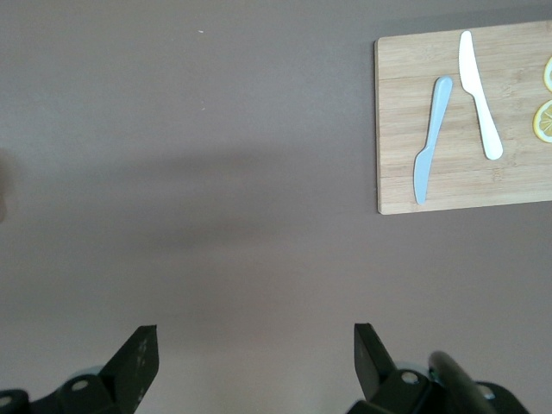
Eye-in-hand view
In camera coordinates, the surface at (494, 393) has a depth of 4 inches.
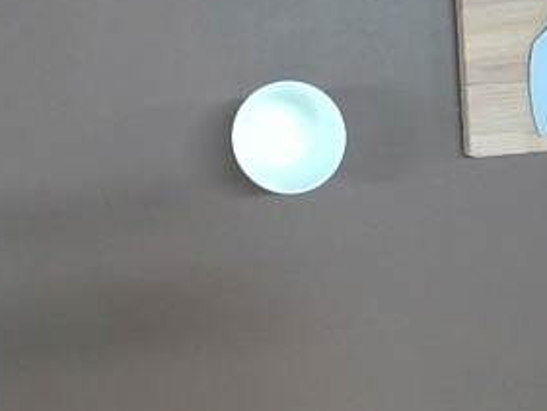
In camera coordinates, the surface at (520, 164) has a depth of 24 inches.
